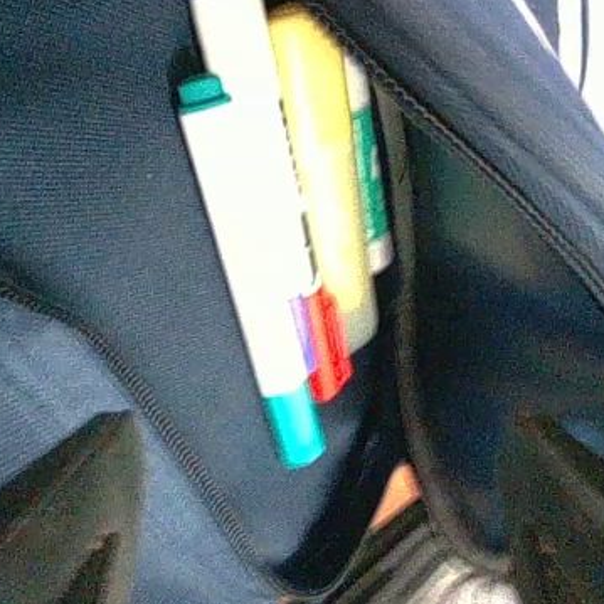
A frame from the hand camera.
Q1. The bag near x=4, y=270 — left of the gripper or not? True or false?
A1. True.

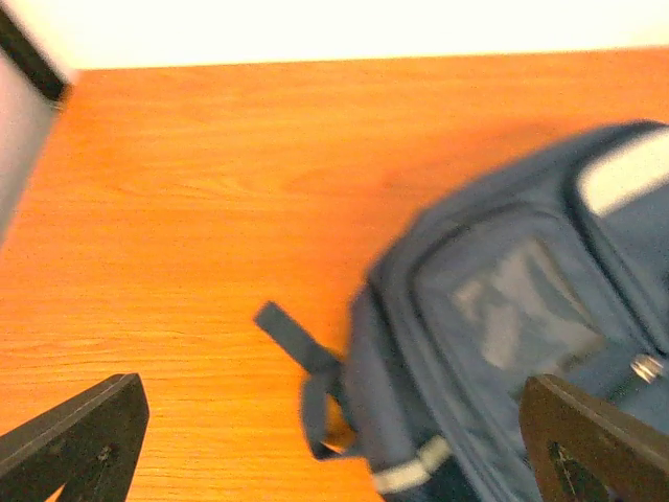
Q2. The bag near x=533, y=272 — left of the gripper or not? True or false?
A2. False.

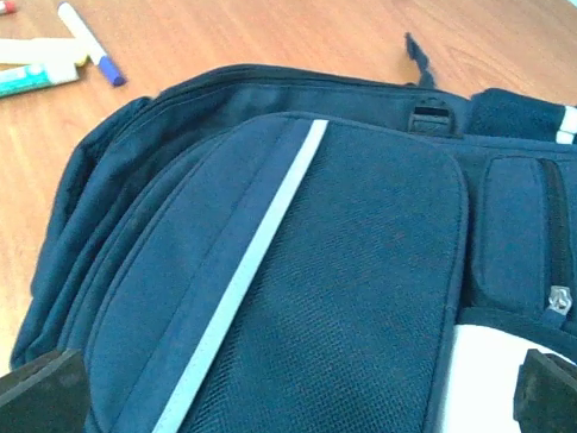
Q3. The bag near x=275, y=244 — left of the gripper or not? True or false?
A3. True.

